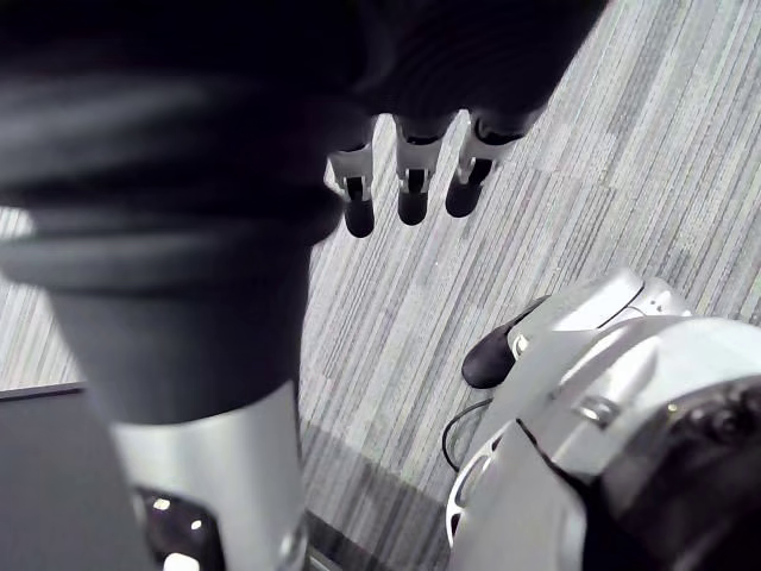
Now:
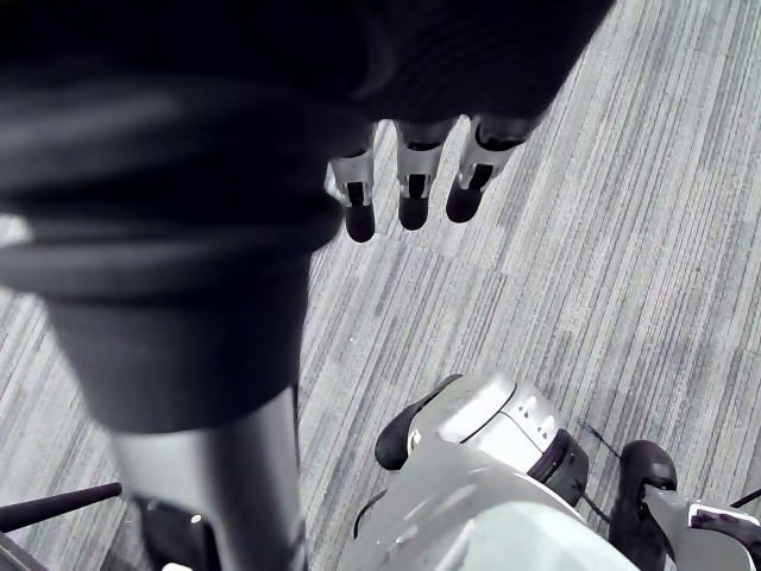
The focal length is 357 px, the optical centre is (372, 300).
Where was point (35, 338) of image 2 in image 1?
hidden
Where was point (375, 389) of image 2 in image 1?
[461, 312]
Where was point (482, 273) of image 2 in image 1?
[586, 188]
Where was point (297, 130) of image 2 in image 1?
on the gripper
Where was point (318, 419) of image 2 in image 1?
[403, 340]
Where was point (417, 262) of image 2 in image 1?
[511, 179]
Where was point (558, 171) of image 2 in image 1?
[685, 65]
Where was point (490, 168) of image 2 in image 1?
on the gripper
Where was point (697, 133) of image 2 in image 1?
out of view
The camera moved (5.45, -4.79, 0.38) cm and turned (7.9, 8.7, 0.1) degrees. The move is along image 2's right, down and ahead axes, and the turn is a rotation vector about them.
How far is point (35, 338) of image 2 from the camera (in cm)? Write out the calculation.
Same point in image 1: hidden, so can't triangulate
Depth ~ 80.1 cm
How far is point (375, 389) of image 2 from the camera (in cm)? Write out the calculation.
Same point in image 1: (461, 312)
Lens distortion: small
Without the rotation = (461, 312) rotated by (-7.9, -8.7, -0.1) degrees = (406, 361)
Shift in x = 406 - 375 = 31 px
Pixels from centre = 406 - 372 = 34 px
Depth = (focal length * move right - pixels from centre * move ahead) / shift = (357 * 5.45 - 34 * 0.38) / 31 = (1945.65 - 12.92) / 31 = 1932.73 / 31 = 62.3 cm
